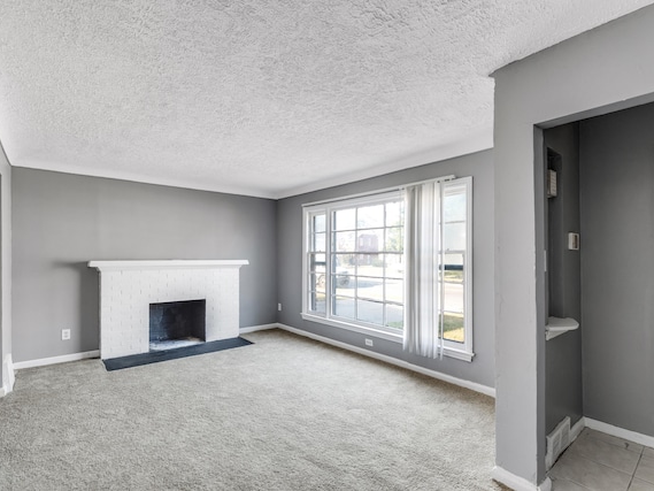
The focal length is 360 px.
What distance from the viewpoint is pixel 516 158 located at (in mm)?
2015

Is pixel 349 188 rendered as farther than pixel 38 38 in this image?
Yes

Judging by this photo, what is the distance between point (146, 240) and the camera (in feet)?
16.8

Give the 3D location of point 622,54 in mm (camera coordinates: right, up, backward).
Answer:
(1332, 860, -1613)

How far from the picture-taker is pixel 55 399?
10.9 ft

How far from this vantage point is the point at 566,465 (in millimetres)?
2253

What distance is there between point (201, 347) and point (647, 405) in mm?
4737

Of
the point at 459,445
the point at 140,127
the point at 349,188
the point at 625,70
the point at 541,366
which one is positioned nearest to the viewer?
the point at 625,70

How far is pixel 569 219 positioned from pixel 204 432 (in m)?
3.10

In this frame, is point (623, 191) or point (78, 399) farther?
point (78, 399)

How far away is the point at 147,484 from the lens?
210 cm

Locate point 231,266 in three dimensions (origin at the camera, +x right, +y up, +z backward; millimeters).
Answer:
(-1483, -322, -5680)

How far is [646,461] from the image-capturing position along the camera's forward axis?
7.41 feet

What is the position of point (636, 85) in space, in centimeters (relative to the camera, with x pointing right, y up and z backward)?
(136, 70, -157)

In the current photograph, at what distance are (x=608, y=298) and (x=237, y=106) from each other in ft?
10.1

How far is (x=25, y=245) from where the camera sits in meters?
4.28

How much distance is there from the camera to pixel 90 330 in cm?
464

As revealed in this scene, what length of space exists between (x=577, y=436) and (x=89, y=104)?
4.25 m

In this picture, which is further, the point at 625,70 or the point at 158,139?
the point at 158,139

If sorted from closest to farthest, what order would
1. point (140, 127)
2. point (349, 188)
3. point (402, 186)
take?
point (140, 127)
point (402, 186)
point (349, 188)

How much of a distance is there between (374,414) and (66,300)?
3.94m

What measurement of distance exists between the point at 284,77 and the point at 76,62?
1156mm

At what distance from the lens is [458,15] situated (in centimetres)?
164
